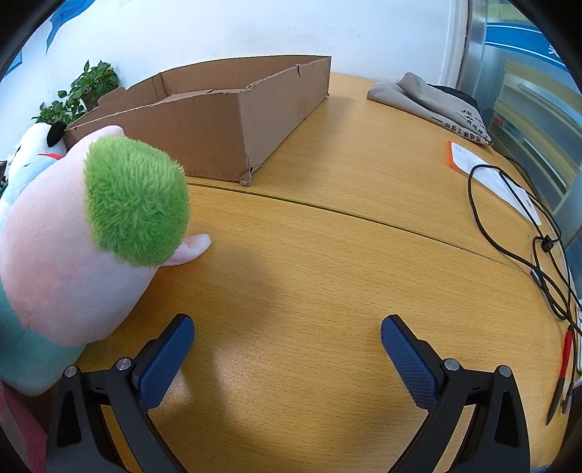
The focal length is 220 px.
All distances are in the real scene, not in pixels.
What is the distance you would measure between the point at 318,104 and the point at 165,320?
36.8cm

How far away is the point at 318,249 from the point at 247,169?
3.47 inches

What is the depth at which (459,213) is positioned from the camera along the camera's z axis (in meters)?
0.17

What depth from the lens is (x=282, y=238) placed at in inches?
5.79

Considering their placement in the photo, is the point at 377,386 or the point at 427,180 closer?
the point at 377,386

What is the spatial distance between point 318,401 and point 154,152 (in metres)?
0.13

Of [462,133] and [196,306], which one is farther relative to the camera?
[462,133]

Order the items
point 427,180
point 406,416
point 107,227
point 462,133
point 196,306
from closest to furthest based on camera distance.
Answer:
point 107,227 < point 406,416 < point 196,306 < point 427,180 < point 462,133

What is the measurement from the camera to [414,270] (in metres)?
0.13

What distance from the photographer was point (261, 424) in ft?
0.27

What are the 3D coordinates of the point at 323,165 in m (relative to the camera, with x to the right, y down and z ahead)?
(0.033, -0.081, 0.199)

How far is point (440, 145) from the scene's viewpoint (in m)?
0.26

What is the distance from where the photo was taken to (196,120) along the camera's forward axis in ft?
0.46

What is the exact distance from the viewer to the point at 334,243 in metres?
0.14

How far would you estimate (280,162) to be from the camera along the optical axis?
201mm

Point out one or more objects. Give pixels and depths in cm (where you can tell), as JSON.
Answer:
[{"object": "box", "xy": [232, 120], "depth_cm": 13.6}, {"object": "pink plush", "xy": [65, 255]}]

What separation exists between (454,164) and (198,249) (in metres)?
0.32

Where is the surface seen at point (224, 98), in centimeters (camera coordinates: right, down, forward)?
(-4.4, -10.3, 12.1)
